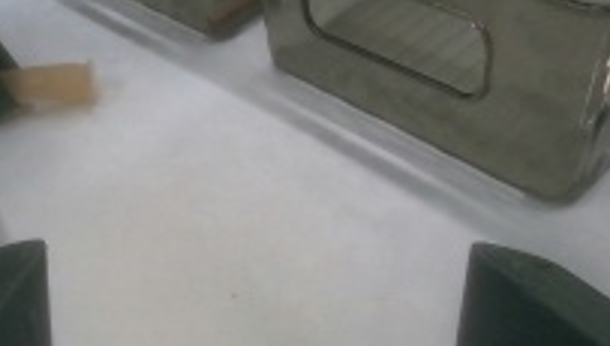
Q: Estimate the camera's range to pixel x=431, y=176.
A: 10.1 inches
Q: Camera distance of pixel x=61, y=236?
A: 10.0 inches
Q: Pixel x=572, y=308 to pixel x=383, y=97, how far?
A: 7.5 inches
